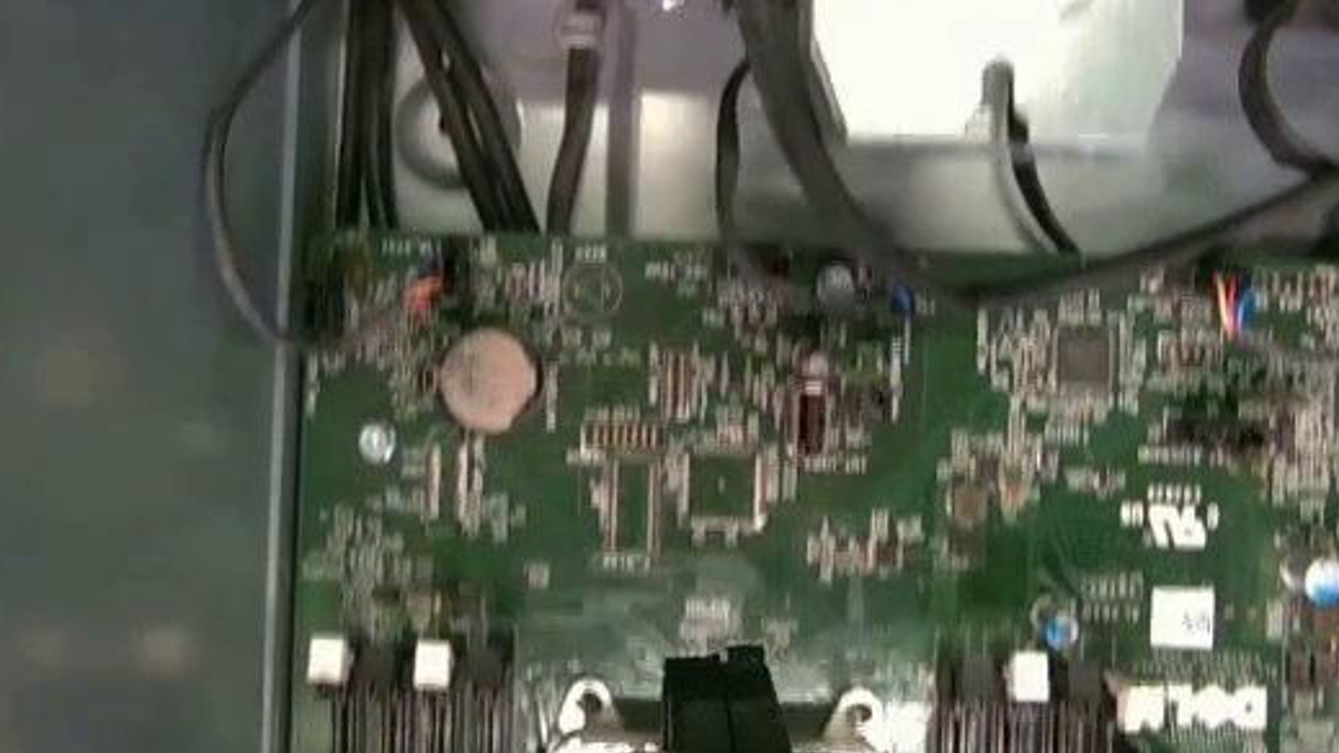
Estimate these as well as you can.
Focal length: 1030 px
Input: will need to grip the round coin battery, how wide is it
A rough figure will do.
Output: 2 centimetres.
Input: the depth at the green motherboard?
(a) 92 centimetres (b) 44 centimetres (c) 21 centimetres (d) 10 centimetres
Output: c
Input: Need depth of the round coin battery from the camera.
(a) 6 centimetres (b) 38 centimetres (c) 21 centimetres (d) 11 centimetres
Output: c
